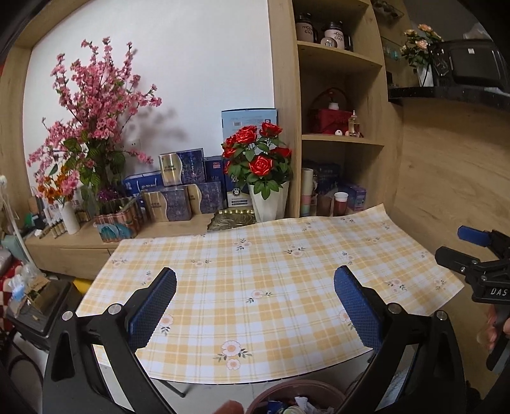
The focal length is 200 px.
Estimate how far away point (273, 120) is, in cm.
88.9
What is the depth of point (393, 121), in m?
0.646
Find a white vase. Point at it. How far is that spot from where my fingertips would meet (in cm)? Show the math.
Where the fingertips would meet: pixel (253, 262), depth ≈ 13.1 cm
White vase: pixel (271, 209), depth ≈ 79.6 cm
Ahead = object depth - fingertip depth = 79.6 - 13.1 = 66.5 cm
Right of the fingertips ≈ 7.4 cm
Down from the fingertips ≈ -4.5 cm
Distance = √(ahead² + right² + down²) = √(66.5² + 7.4² + (-4.5)²) = 67.1 cm
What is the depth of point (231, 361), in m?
0.299
